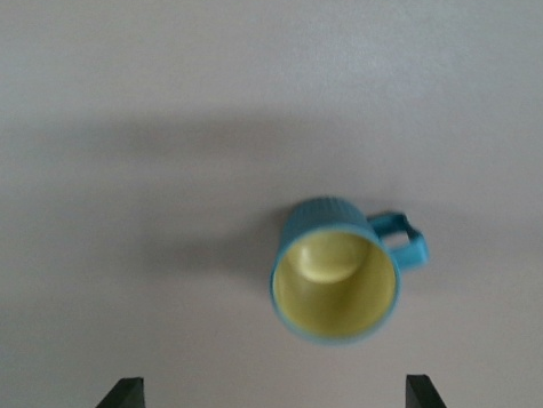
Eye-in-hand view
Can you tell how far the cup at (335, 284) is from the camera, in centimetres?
36.5 cm
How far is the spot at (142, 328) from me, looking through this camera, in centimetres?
39.6 cm
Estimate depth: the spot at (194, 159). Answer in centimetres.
35.8 cm
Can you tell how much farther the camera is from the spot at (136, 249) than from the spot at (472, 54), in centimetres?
5.4 cm
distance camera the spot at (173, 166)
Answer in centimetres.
36.0 cm
